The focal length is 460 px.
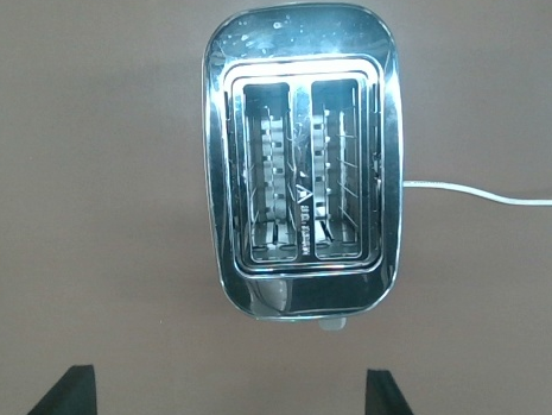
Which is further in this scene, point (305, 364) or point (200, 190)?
point (305, 364)

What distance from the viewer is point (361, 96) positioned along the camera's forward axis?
1.156 ft

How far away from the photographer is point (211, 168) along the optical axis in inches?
14.15

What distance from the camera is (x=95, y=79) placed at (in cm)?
52.2

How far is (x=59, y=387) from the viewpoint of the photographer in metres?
0.129

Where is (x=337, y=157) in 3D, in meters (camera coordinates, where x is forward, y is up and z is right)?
(0.438, 0.047, 0.058)

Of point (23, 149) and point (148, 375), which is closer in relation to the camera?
point (23, 149)

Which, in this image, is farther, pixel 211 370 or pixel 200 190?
pixel 211 370

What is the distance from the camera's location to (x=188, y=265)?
55.7 centimetres

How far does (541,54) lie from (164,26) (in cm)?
42.5

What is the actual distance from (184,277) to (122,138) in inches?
7.13

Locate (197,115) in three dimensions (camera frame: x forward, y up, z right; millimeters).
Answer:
(530, 105, -91)

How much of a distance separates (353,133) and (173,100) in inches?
9.30

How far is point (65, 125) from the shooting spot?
20.84 inches

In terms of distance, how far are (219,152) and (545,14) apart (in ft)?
1.356

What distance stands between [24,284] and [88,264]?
87mm

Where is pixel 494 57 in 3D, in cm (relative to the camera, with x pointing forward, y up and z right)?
(52.1, 16.8, 24.5)

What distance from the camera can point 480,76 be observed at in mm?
524

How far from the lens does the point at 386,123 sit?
353mm

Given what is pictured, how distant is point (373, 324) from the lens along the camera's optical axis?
22.47 inches

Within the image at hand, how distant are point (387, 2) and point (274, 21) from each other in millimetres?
228
